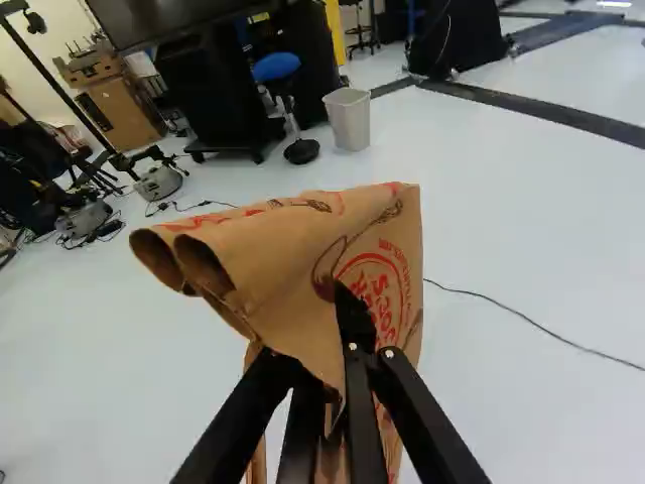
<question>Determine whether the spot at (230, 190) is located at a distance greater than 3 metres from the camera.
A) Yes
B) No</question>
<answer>B) No</answer>
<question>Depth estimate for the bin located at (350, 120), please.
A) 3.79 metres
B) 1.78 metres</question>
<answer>B) 1.78 metres</answer>
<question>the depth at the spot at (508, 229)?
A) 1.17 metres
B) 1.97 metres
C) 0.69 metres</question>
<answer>A) 1.17 metres</answer>
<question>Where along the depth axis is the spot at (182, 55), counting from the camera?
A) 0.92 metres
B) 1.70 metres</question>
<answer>B) 1.70 metres</answer>
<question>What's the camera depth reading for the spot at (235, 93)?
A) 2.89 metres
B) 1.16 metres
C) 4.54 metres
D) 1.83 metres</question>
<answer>D) 1.83 metres</answer>
